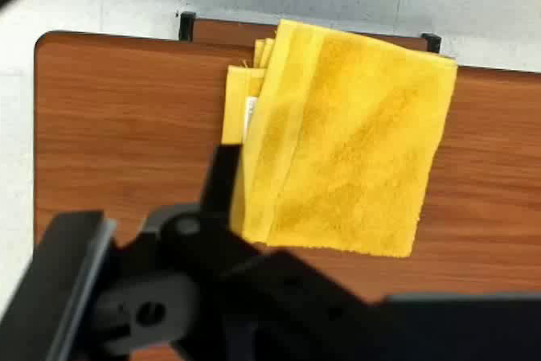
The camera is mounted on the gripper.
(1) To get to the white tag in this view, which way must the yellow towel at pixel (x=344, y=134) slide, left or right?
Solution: Left.
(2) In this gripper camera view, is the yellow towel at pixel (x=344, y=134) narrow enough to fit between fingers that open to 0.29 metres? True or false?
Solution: True.
